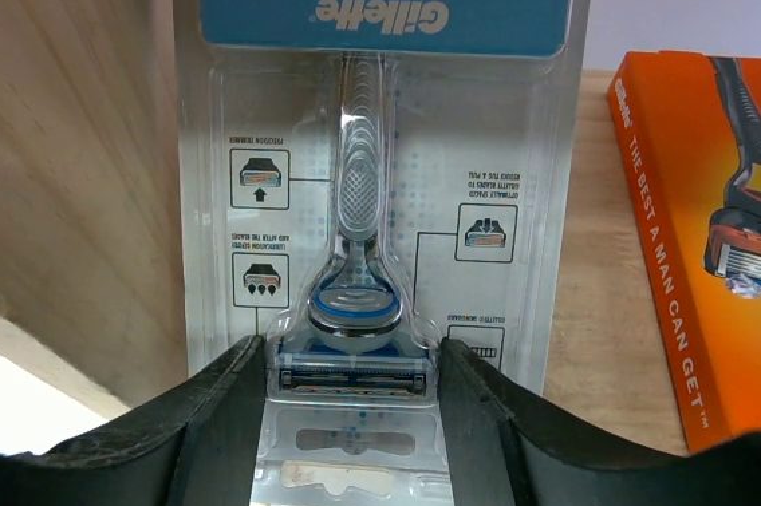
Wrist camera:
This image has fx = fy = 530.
Input: Say whether the arm needs to shift left or right to align with the orange box at (697, 117).
Output: Easy: right.
Input: In the approach direction, what's the distance between the fingertips and the orange box at (697, 117)?
Output: That'd be 110 mm.
